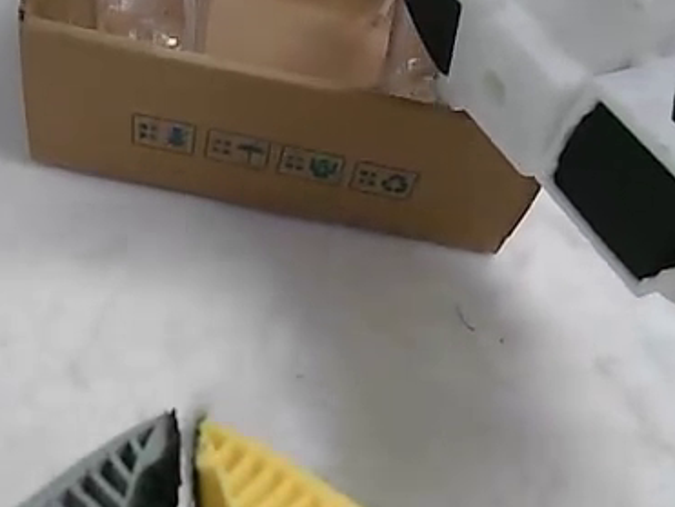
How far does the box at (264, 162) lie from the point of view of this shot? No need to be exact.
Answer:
0.29 m
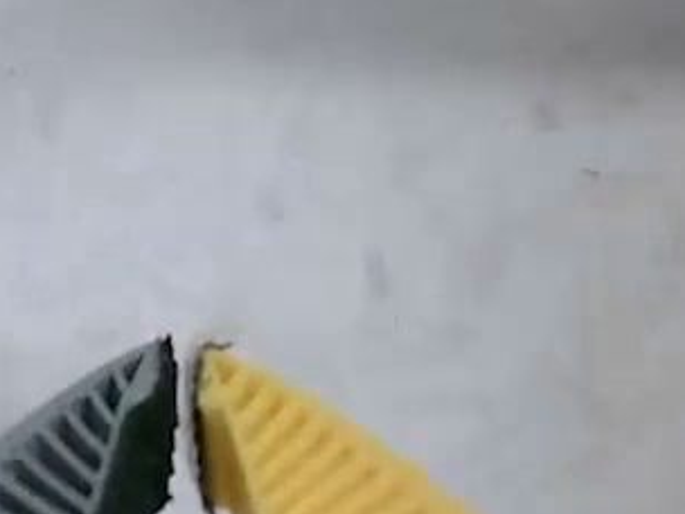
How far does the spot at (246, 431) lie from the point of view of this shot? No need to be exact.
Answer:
0.12 m
